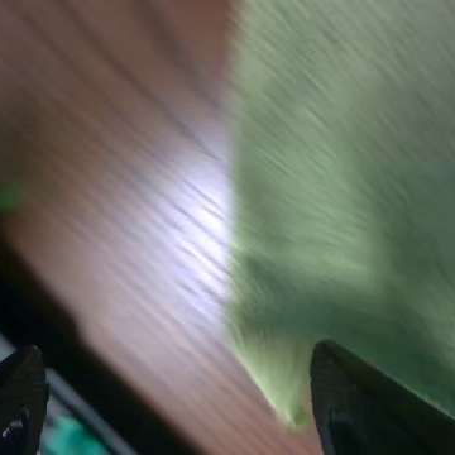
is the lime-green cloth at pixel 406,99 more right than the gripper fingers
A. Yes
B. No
A

